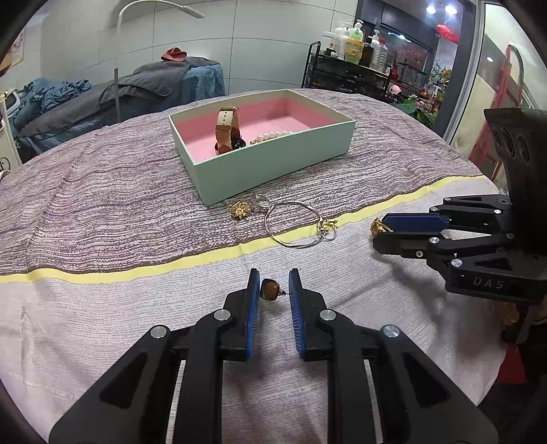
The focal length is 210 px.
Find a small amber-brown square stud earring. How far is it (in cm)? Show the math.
Position in the image: (269, 289)
Edges: (270, 301), (275, 280)
Span in the image = √((275 - 270)² + (301 - 280)²) = 22 px
Actual span ≈ 1.3 cm
Depth = focal length · actual span / span in the image = 210 · 1.3 / 22 = 12.4 cm
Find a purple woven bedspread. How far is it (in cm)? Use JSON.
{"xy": [102, 205], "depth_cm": 17.6}
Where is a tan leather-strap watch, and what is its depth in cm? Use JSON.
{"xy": [227, 130], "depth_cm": 21.0}
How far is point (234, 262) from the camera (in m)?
0.153
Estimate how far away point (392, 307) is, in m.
0.123
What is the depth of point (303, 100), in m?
0.282
